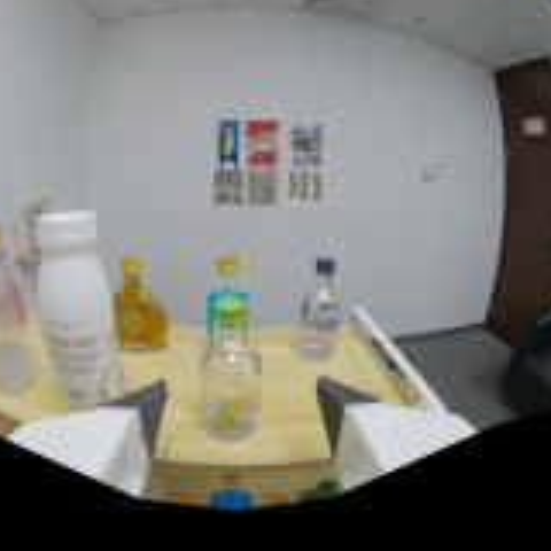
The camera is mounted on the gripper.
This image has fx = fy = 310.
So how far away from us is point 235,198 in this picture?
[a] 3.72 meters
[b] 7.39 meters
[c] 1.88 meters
c
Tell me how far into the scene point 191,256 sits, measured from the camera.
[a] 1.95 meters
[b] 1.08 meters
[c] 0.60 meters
a
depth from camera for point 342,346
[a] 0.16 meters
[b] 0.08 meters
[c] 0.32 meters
c
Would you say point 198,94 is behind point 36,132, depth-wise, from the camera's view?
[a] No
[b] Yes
b
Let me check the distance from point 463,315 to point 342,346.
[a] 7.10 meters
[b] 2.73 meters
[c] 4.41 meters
b
